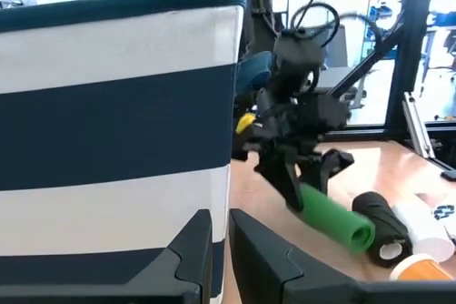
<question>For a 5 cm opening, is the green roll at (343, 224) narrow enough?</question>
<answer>Yes</answer>
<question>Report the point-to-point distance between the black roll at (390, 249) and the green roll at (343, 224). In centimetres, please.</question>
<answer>5.7 cm</answer>
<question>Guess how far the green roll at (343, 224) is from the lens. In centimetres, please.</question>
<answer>30.8 cm</answer>
